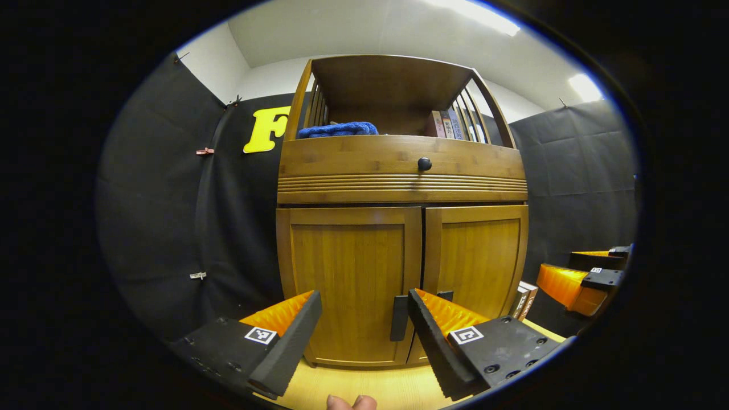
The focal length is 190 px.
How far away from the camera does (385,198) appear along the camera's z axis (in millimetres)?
332

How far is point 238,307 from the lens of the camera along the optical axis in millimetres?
710

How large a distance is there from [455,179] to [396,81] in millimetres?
557

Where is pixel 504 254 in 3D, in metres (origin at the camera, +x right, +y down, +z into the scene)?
(0.333, 0.125, 0.325)

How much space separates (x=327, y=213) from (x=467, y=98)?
77.1 centimetres

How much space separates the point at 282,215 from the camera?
13.05 inches

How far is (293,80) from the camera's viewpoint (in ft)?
2.934

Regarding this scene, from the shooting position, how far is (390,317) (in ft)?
1.068

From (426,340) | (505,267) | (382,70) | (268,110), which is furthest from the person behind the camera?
(268,110)

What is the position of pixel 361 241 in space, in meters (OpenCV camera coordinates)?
(-0.004, 0.071, 0.334)

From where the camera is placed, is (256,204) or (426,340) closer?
(426,340)

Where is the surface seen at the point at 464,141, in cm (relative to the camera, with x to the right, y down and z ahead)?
(22.4, -16.8, 33.8)

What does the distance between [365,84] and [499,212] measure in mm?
703

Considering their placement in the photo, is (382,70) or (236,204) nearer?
(382,70)

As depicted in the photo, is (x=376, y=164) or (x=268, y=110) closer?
(x=376, y=164)

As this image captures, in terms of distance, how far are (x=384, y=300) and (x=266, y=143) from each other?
0.913 meters

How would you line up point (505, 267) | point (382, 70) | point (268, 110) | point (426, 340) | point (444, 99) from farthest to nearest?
point (268, 110) → point (444, 99) → point (382, 70) → point (505, 267) → point (426, 340)

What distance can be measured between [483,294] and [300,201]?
1.563ft

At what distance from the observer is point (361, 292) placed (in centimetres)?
33.0

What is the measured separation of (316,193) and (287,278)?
207mm

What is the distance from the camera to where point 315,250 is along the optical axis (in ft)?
1.094

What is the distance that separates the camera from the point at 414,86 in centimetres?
57.8

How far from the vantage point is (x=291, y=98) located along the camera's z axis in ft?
2.778
